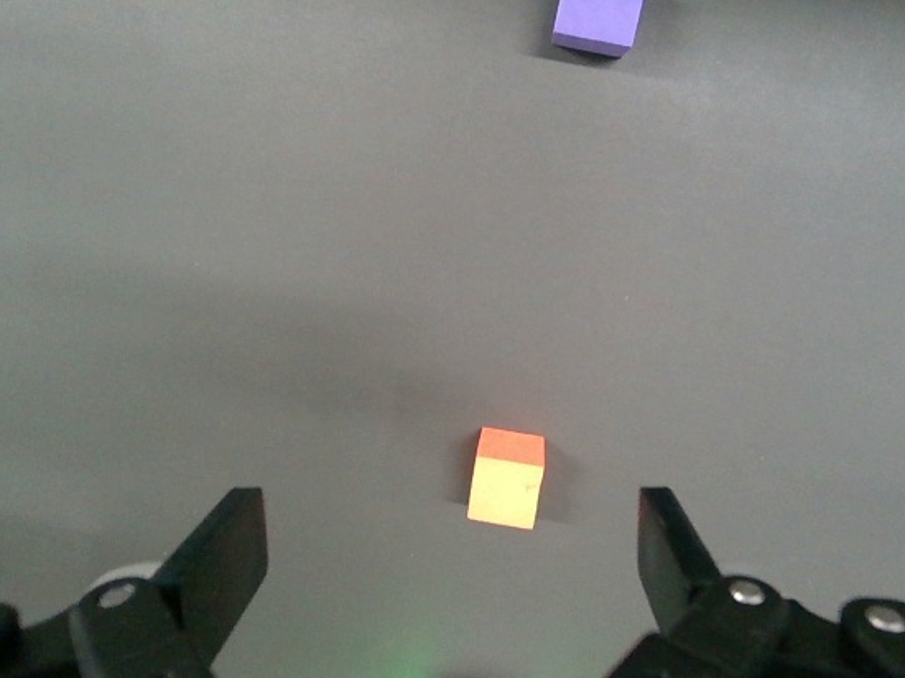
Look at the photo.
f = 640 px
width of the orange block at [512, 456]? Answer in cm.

5.8cm

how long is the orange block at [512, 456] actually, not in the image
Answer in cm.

8.2cm

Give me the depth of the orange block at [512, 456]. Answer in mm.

569mm

